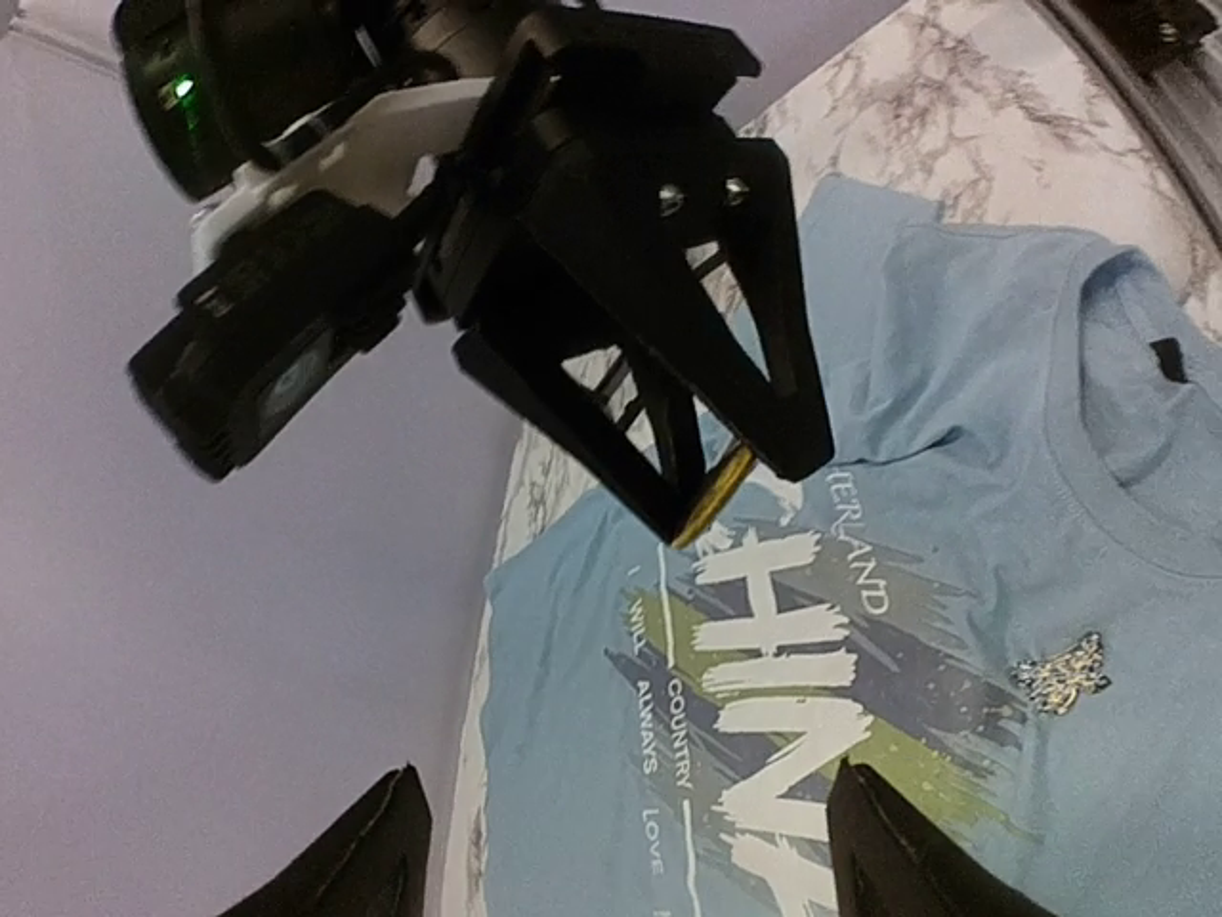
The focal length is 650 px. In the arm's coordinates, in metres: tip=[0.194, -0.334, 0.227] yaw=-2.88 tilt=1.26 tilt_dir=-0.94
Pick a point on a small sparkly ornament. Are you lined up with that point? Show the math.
Small sparkly ornament: pixel (1054, 682)
Going straight down, the gripper lands at: (1027, 807)
Offset right in the image: about 0.025 m
Offset up in the image: about 0.046 m
Image right, in the arm's axes = (cos(yaw), sin(yaw)) = (cos(-2.88), sin(-2.88)) = (-0.966, -0.259)
Image up, in the arm's axes = (-sin(yaw), cos(yaw)) = (0.259, -0.966)
Move = offset right * image right + offset up * image up = 0.025 * (-0.966, -0.259) + 0.046 * (0.259, -0.966) = (-0.012, -0.051) m
Goal = tip + move = (0.194, -0.334) + (-0.012, -0.051) = (0.182, -0.385) m
Length of the move = sqrt((-0.012)^2 + (-0.051)^2) = 0.052 m
Lined up (within 0.02 m)? 0.052 >= 0.02, so no
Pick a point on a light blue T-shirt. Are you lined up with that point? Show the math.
Light blue T-shirt: pixel (1016, 505)
Going straight down, the gripper lands at: (1027, 807)
Offset right in the image: about 0.035 m
Offset up in the image: about 0.126 m
Image right, in the arm's axes = (cos(yaw), sin(yaw)) = (cos(-2.88), sin(-2.88)) = (-0.966, -0.259)
Image up, in the arm's axes = (-sin(yaw), cos(yaw)) = (0.259, -0.966)
Move = offset right * image right + offset up * image up = 0.035 * (-0.966, -0.259) + 0.126 * (0.259, -0.966) = (-0.001, -0.131) m
Goal = tip + move = (0.194, -0.334) + (-0.001, -0.131) = (0.193, -0.465) m
Length of the move = sqrt((-0.001)^2 + (-0.131)^2) = 0.131 m
Lined up (within 0.02 m)? 0.131 >= 0.02, so no
